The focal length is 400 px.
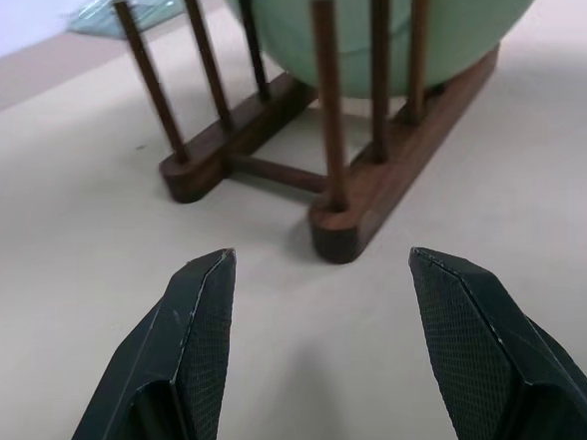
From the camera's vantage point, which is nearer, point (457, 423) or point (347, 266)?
point (457, 423)

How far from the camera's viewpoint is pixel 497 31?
180 mm

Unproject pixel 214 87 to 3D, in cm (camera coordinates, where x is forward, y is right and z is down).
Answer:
(20.6, -4.1, -6.9)

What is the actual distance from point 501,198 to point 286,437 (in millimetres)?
137

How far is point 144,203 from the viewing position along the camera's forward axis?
212 millimetres

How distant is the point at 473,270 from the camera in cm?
8.1

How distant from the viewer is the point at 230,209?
0.197 metres

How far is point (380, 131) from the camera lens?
0.553 feet

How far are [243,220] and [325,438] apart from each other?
10.7cm

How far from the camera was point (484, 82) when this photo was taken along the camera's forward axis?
0.254 meters

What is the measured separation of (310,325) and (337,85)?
0.272ft

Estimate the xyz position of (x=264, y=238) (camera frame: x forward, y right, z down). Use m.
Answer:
(0.178, -0.013, 0.009)

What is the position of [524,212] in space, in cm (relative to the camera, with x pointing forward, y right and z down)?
(16.8, 9.9, -0.3)

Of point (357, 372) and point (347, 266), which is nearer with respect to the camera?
point (357, 372)

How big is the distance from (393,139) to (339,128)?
63mm

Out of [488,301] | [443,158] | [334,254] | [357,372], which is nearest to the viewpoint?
[488,301]

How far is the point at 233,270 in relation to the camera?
11.8cm

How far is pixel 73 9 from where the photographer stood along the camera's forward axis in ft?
1.792

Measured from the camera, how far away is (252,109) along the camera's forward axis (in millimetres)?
236

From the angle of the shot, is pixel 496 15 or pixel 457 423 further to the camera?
pixel 496 15

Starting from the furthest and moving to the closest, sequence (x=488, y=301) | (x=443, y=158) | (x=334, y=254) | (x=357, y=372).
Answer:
(x=443, y=158) > (x=334, y=254) > (x=357, y=372) > (x=488, y=301)

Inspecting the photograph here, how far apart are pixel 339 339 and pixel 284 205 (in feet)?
0.261

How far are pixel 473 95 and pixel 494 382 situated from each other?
0.219m
